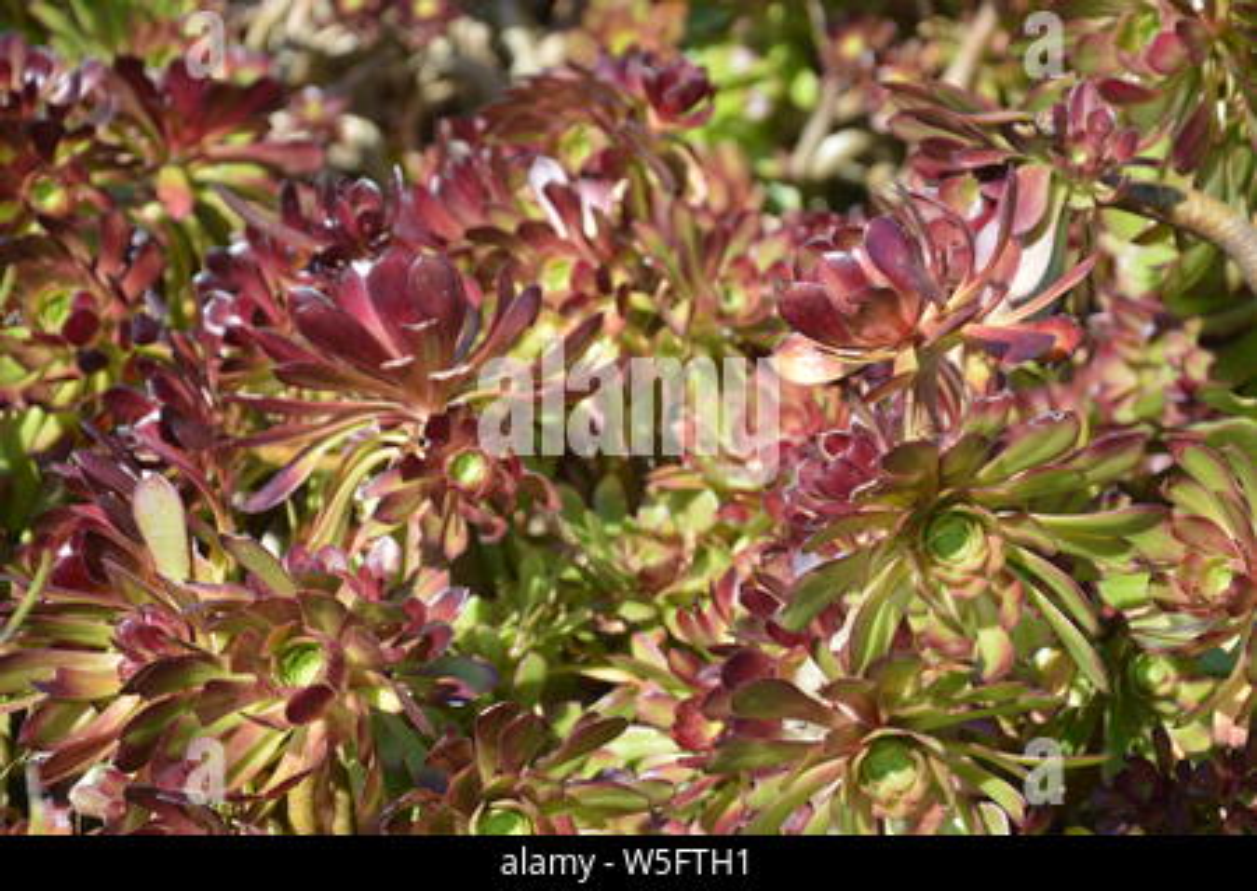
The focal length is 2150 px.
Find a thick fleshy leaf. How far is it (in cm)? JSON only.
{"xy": [163, 526], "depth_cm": 100.7}
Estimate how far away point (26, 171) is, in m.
1.213
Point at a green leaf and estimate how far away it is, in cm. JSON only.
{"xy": [881, 615], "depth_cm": 96.0}
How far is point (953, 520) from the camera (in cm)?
95.7
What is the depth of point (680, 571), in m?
1.179
